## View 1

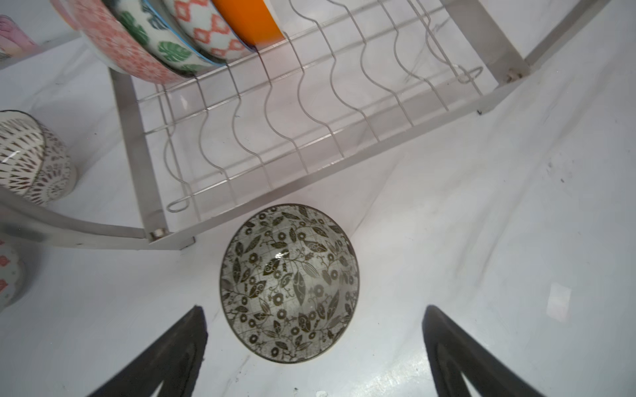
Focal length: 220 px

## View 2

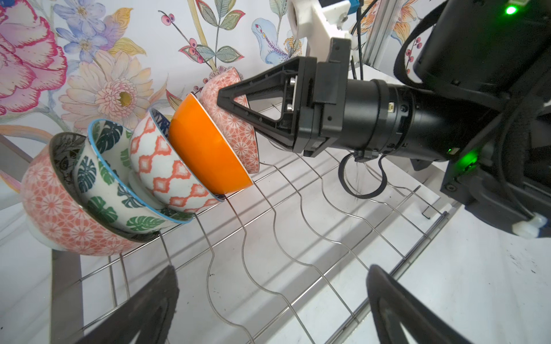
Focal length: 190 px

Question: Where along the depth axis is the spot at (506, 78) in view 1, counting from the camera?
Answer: About 214 mm

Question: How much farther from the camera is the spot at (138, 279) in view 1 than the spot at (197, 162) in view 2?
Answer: 72 mm

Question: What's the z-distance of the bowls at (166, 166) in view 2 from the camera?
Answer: About 159 mm

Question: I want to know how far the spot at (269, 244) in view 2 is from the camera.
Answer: About 239 mm

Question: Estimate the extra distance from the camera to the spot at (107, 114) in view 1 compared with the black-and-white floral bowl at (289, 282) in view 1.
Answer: About 65 mm

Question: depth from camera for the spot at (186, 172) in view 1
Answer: About 275 mm

